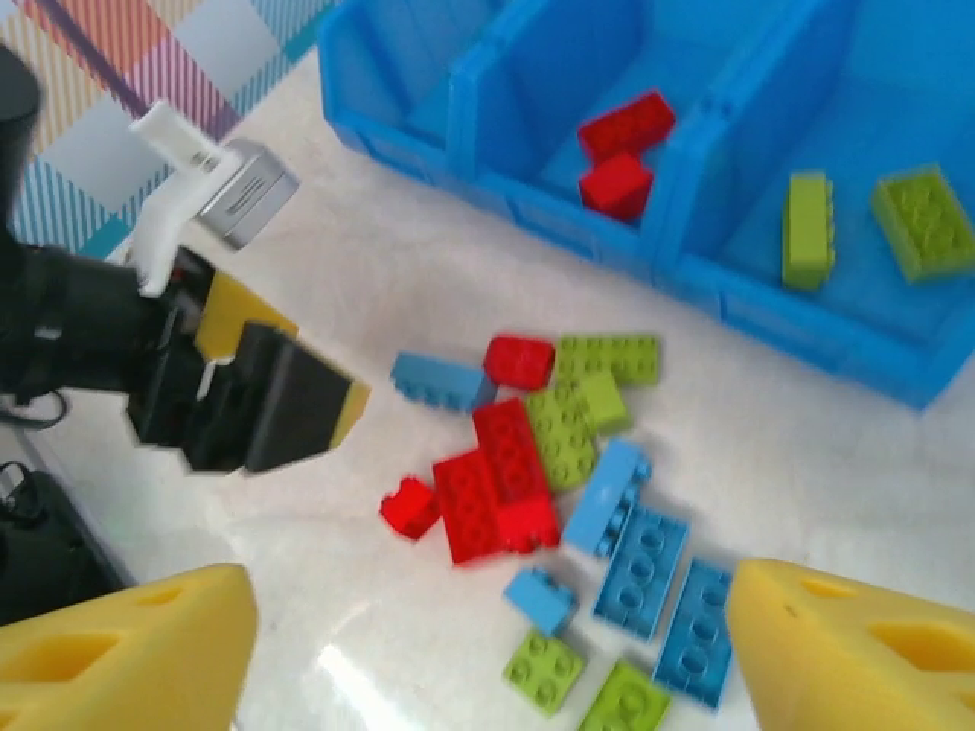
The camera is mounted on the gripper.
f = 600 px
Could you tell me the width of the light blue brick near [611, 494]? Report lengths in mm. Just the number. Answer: 28
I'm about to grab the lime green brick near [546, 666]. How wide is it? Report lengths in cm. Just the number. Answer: 3.2
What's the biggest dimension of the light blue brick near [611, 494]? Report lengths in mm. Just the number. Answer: 62
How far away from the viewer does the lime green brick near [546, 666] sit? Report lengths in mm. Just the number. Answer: 305
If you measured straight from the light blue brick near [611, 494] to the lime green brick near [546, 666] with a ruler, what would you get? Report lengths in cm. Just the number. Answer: 9.4
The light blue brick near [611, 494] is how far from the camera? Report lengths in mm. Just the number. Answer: 319
